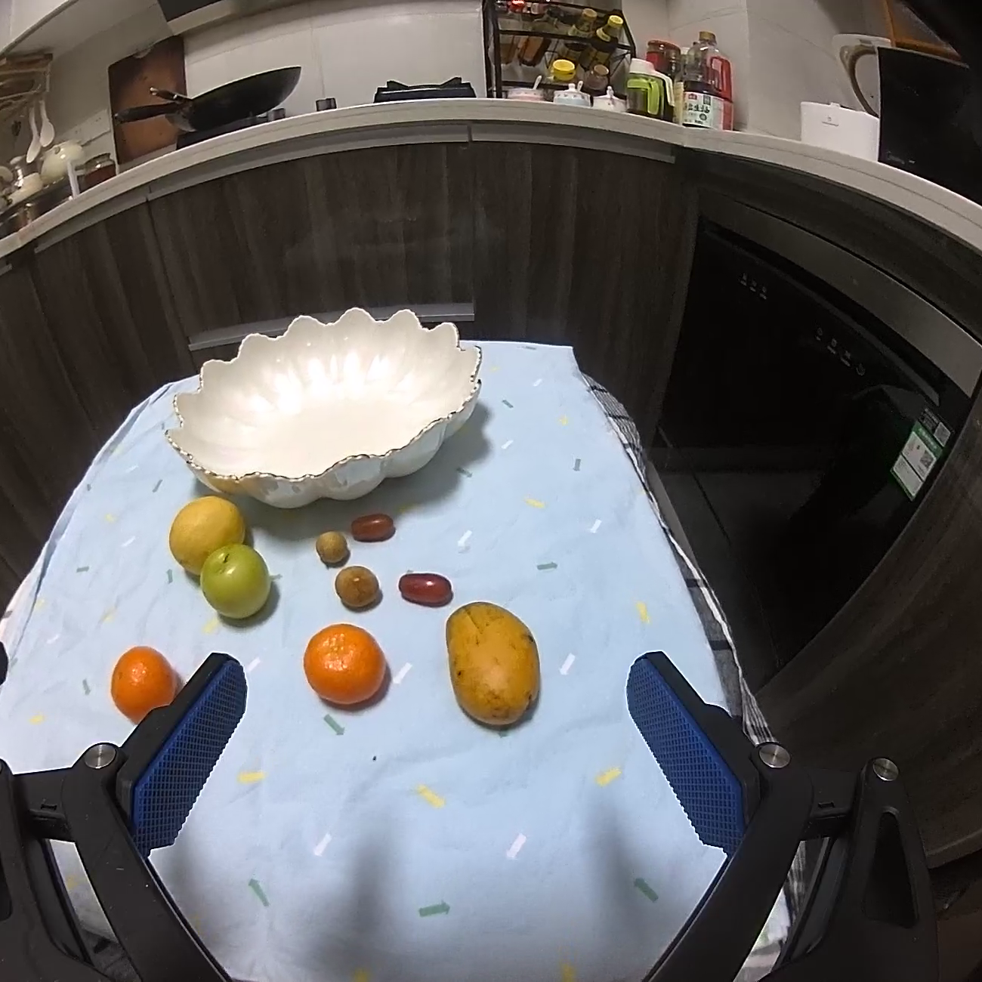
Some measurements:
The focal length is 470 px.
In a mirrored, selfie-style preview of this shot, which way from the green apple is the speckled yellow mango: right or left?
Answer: left
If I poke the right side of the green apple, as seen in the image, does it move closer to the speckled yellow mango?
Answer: no
